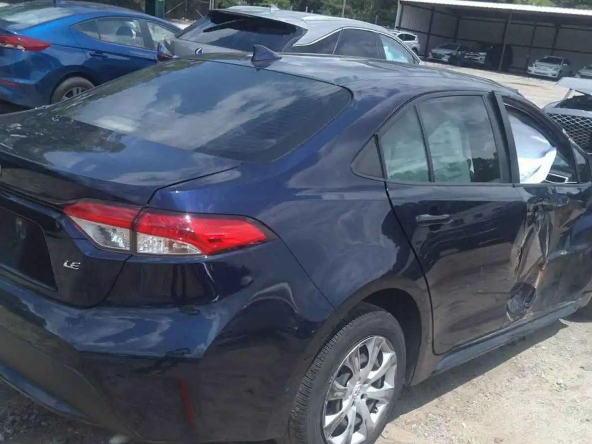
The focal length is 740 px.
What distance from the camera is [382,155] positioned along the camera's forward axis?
10.8 feet

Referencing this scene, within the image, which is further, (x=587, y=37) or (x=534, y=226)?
(x=587, y=37)

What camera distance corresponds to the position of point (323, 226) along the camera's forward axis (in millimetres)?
2914

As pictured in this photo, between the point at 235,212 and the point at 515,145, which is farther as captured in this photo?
the point at 515,145

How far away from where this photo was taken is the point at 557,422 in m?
4.05

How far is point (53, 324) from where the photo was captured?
8.82 ft

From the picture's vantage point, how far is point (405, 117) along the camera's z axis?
11.4ft

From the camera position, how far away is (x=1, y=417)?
3.39 meters

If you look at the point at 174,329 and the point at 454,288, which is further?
the point at 454,288

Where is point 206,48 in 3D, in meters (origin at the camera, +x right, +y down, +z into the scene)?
(-0.93, -1.80, 7.79)

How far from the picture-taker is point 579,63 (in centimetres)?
4772

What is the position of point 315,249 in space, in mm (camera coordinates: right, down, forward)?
(74, 105, 2865)

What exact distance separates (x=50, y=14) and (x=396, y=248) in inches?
285

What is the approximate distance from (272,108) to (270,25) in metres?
4.91

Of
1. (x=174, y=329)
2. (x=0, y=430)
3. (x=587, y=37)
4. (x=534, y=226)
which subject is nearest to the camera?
(x=174, y=329)

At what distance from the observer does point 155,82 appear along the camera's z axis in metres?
3.86

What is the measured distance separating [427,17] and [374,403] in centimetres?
5095

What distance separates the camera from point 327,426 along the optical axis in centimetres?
315

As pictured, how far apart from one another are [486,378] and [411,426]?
846 millimetres

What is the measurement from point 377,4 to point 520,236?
227ft

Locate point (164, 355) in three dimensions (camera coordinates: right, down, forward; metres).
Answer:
(-0.46, 0.47, 2.57)

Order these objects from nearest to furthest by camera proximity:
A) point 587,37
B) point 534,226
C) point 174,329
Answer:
1. point 174,329
2. point 534,226
3. point 587,37

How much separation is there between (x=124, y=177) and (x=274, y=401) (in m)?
1.03
